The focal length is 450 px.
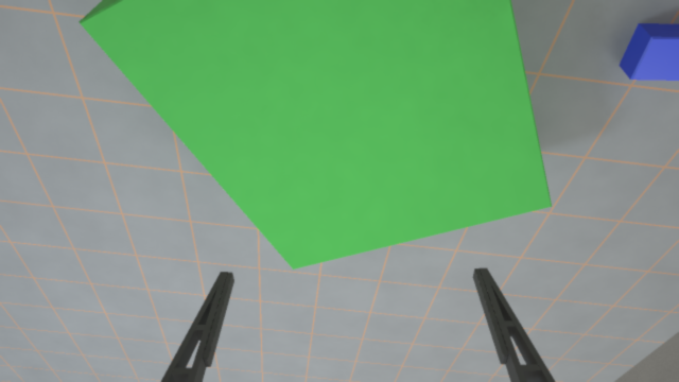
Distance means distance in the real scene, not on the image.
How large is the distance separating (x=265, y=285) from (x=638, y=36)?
13.63 inches

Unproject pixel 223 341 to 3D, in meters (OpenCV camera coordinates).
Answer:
(-0.133, 0.172, 0.515)

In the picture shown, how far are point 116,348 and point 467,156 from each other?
0.50 m

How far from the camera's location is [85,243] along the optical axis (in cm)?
39.9

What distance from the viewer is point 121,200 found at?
14.06 inches

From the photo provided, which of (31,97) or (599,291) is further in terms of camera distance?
(599,291)

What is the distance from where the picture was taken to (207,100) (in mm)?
225

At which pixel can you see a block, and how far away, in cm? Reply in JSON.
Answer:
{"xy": [653, 53], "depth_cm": 23.3}

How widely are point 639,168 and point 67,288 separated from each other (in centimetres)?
51.3

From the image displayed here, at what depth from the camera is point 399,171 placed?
9.91 inches

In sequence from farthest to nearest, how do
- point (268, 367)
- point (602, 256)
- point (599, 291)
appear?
point (268, 367)
point (599, 291)
point (602, 256)

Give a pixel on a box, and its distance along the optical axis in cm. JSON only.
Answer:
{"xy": [341, 111], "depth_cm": 22.6}

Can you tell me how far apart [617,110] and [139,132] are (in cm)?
31.1

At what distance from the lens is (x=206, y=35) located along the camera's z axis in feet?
0.66

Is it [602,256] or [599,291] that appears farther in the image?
[599,291]

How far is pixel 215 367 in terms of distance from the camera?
1.854 ft

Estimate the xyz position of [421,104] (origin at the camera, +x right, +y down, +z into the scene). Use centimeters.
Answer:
(4.0, -4.2, 22.1)

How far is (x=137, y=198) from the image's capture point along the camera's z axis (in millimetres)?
355

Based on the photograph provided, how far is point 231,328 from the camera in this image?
49.3 cm
